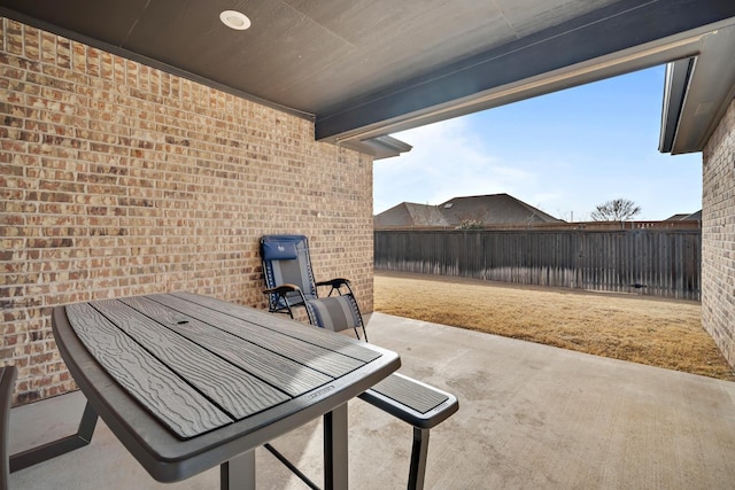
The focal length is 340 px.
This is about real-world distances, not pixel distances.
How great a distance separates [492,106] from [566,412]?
9.42 ft

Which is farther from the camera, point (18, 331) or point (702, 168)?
point (702, 168)

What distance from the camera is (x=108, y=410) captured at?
0.81 meters

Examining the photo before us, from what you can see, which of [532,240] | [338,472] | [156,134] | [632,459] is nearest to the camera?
[338,472]

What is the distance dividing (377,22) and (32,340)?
356 cm

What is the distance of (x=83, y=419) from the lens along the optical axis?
1.98 meters

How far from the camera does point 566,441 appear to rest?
2031mm

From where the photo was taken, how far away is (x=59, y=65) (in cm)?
269

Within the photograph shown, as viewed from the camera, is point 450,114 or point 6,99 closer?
point 6,99

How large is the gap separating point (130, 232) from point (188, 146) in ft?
3.37

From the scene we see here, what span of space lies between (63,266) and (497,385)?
3628 millimetres

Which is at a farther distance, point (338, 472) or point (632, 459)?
point (632, 459)

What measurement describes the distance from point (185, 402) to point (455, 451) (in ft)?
5.47

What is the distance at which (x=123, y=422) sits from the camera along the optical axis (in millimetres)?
748

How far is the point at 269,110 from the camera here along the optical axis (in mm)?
4180

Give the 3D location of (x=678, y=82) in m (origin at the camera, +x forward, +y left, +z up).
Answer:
(3.12, -2.86, 1.50)

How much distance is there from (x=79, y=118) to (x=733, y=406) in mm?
5450

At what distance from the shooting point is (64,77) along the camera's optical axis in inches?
107

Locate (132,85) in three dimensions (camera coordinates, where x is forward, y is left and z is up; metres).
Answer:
(3.07, 2.12, 1.44)

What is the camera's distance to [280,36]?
2797 mm

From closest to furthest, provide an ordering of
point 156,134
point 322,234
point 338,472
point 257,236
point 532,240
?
point 338,472
point 156,134
point 257,236
point 322,234
point 532,240

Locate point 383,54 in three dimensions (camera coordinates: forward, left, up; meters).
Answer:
(3.08, -0.14, 1.73)

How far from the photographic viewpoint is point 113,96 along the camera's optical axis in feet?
9.72
